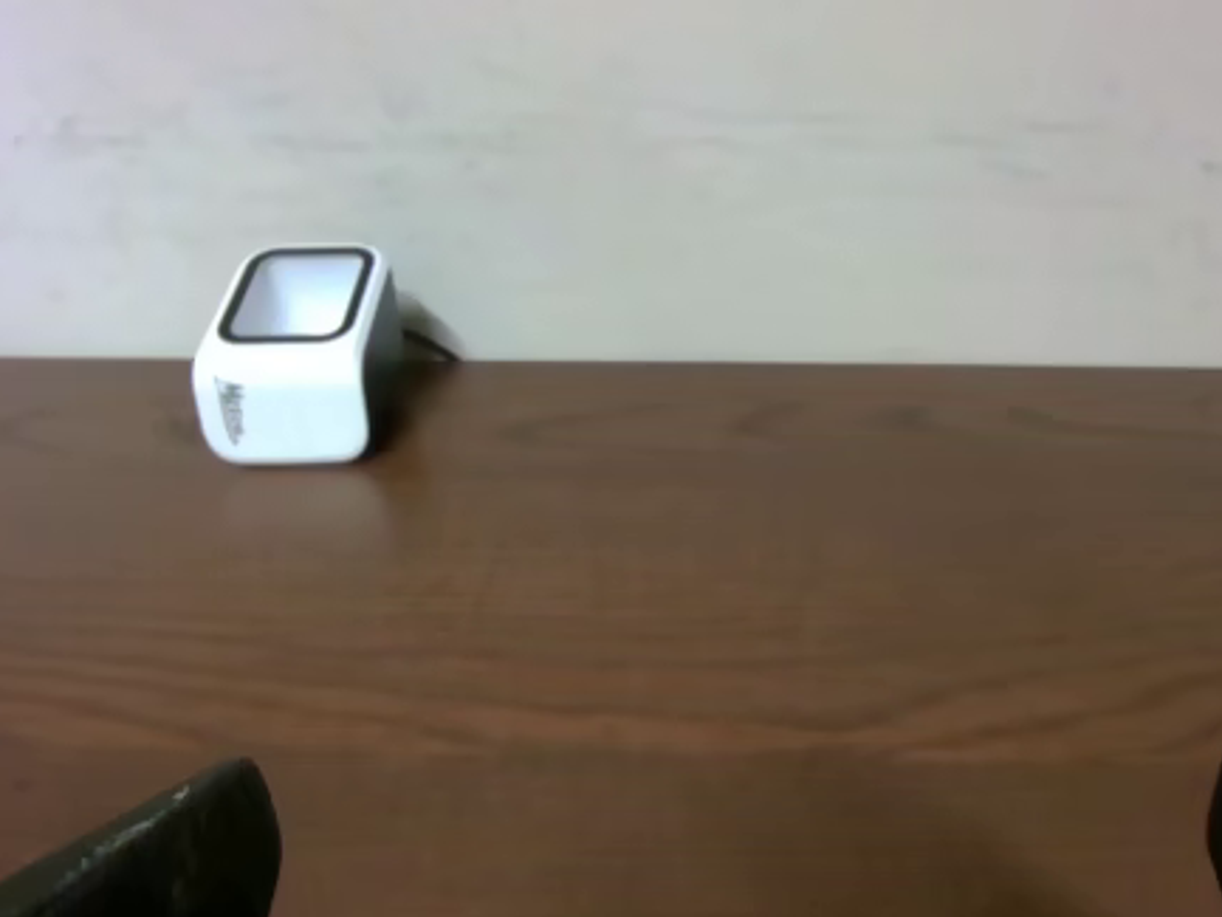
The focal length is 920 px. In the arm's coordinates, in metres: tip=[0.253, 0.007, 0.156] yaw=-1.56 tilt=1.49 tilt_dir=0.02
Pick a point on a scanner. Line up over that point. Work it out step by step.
Scanner: at (294, 356)
Where the gripper would land: below the image
Error right in the image ~ -0.223 m
Error up in the image ~ 0.366 m
Image right, in the arm's axes = (cos(yaw), sin(yaw)) = (cos(-1.56), sin(-1.56)) = (0.011, -1.000)
Image up, in the arm's axes = (-sin(yaw), cos(yaw)) = (1.000, 0.011)
Move = error right * image right + error up * image up = -0.223 * (0.011, -1.000) + 0.366 * (1.000, 0.011) = (0.364, 0.227) m
Goal = tip + move = (0.253, 0.007) + (0.364, 0.227) = (0.617, 0.234) m
Distance to move = sqrt(0.364**2 + 0.227**2) = 0.429 m
Lined up before moving (within 0.02 m)? 0.429 >= 0.02, so no
